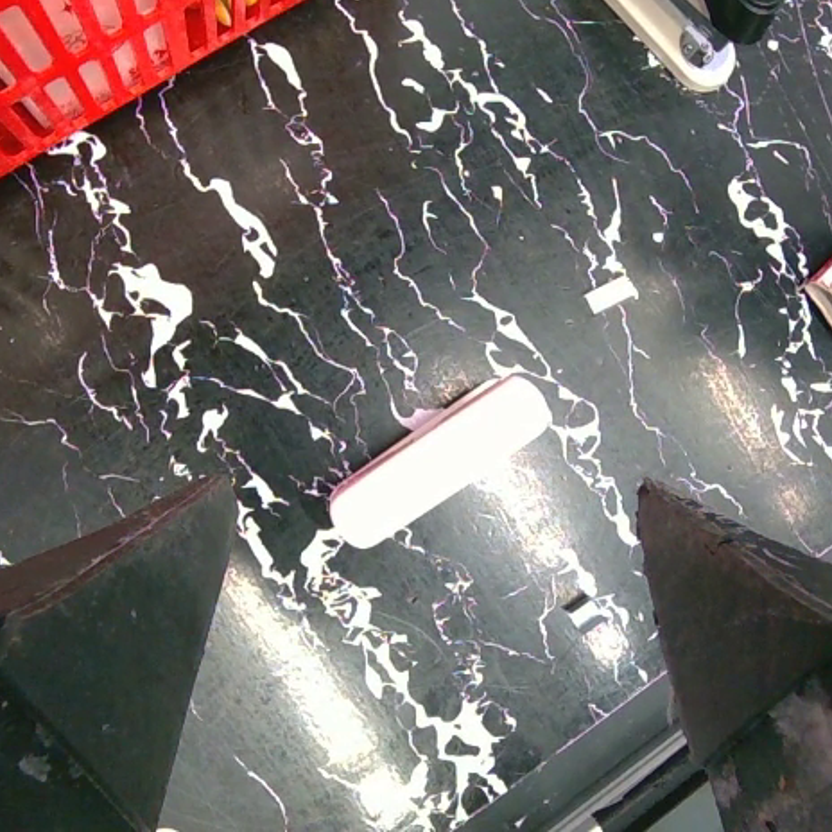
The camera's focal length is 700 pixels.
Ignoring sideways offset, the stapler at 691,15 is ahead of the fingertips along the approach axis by 0.306 metres.
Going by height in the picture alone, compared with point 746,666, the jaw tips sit higher.
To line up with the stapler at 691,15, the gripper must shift right.
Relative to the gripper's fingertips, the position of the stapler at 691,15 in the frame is higher.
